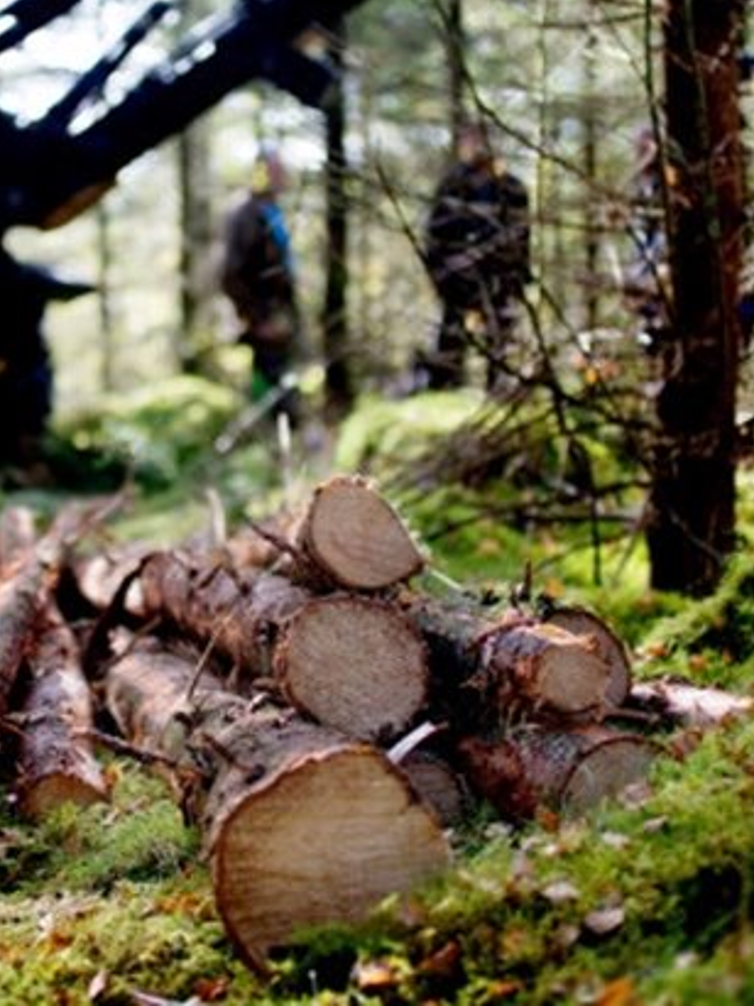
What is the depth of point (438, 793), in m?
4.506
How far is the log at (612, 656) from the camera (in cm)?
479.7
